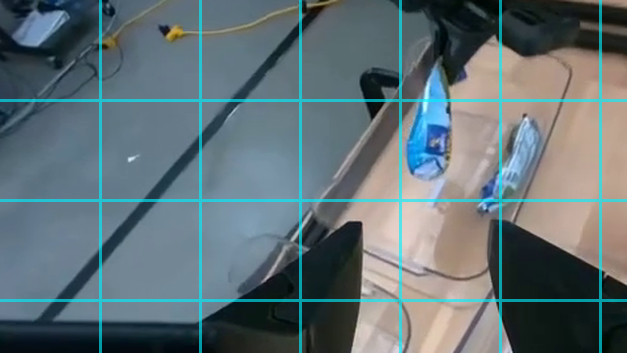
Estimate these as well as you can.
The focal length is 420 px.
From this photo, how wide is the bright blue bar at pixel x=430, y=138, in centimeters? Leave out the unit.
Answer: 3.1
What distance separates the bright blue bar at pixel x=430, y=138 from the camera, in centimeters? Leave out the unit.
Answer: 33.6
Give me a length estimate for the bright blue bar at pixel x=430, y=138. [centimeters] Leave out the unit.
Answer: 9.9
